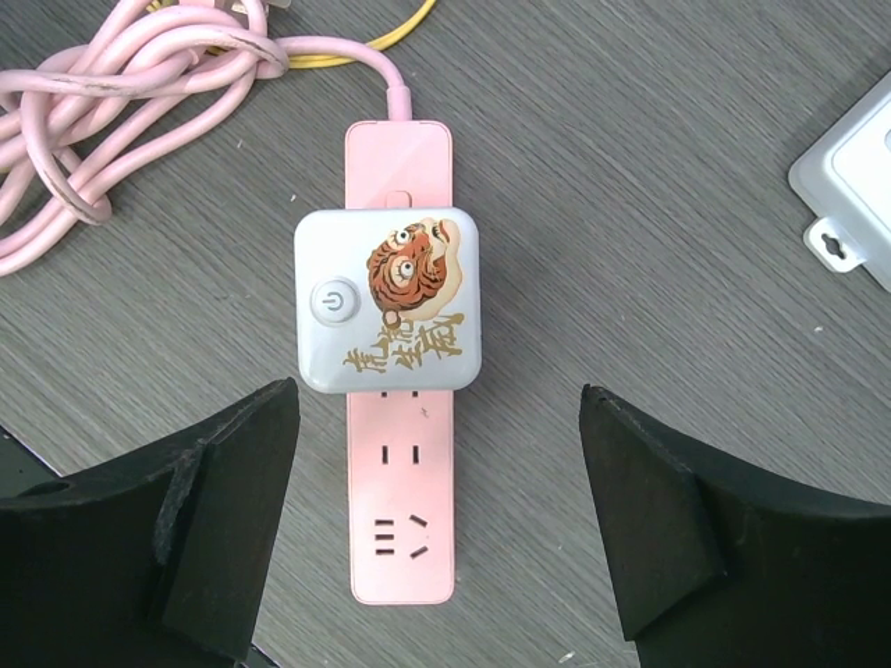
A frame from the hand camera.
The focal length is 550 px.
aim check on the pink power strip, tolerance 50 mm no
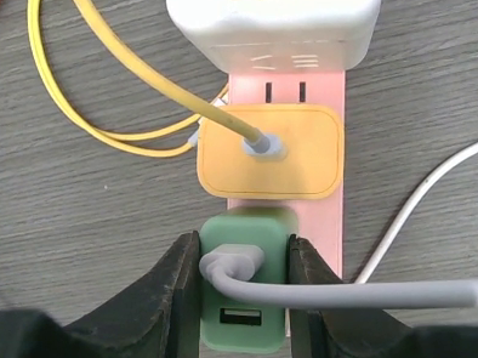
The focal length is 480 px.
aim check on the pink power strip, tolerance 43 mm yes
